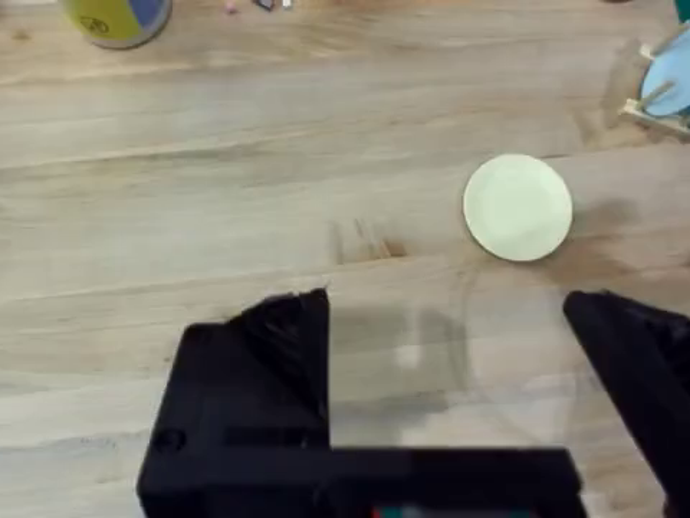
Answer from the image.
* **depth at the yellow can seen at (114,22):** 514 mm
* **pixel (51,376) distance from lens:** 501 mm
* **camera range to pixel (46,276):** 515 mm
* **pixel (115,330) z-depth:** 512 mm
